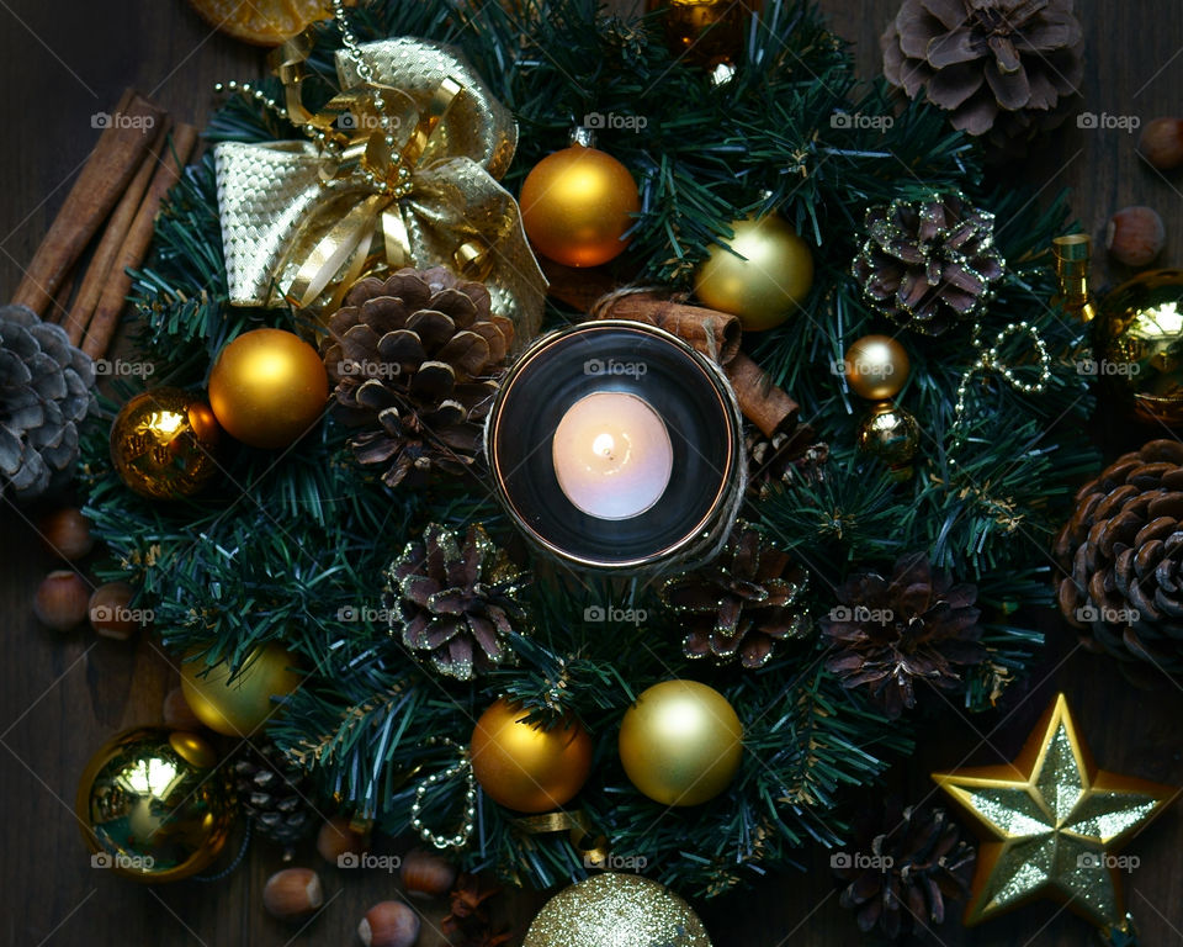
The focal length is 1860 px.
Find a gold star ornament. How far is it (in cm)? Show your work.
Pixel: (1054, 825)
Opposite edges: (1032, 734), (1105, 934)
Size in pixels = sqrt((1105 - 1032)**2 + (934 - 734)**2) = 213 px
True size ~ 6.8 cm
Distance = focal length * true size / size in pixels = 1860 * 6.8 / 213 = 59.4 cm
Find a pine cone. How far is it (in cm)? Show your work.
Pixel: (415, 370)
Opposite edges: (413, 481), (423, 271)
Size in pixels = sqrt((423 - 413)**2 + (481 - 271)**2) = 210 px
True size ~ 6.3 cm
Distance = focal length * true size / size in pixels = 1860 * 6.3 / 210 = 55.8 cm
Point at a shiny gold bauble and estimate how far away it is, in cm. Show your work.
Pixel: (154, 805)
Opposite edges: (139, 728), (168, 881)
Size in pixels = sqrt((168 - 139)**2 + (881 - 728)**2) = 156 px
True size ~ 5.0 cm
Distance = focal length * true size / size in pixels = 1860 * 5.0 / 156 = 59.6 cm
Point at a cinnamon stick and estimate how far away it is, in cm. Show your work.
Pixel: (137, 242)
Opposite edges: (90, 355), (186, 126)
Size in pixels = sqrt((186 - 90)**2 + (355 - 126)**2) = 248 px
True size ~ 8.4 cm
Distance = focal length * true size / size in pixels = 1860 * 8.4 / 248 = 63.0 cm
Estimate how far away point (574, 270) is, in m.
0.602
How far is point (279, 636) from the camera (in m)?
0.584
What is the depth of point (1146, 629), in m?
0.563
